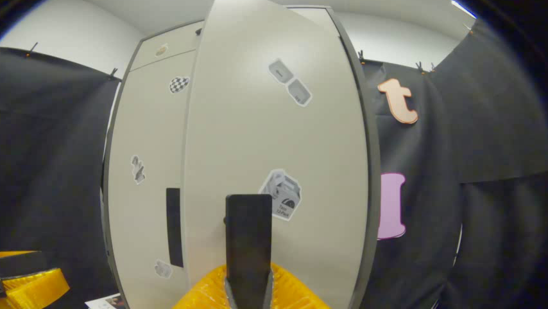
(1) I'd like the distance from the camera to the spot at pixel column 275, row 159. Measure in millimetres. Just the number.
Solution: 159
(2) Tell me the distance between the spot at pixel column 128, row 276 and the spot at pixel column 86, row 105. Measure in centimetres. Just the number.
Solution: 100.9
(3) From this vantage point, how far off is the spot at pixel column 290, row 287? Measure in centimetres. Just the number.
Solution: 8.8
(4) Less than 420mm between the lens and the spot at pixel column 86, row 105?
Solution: no
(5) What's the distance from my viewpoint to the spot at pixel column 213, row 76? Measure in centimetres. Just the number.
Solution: 17.7
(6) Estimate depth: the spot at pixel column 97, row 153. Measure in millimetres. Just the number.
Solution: 714
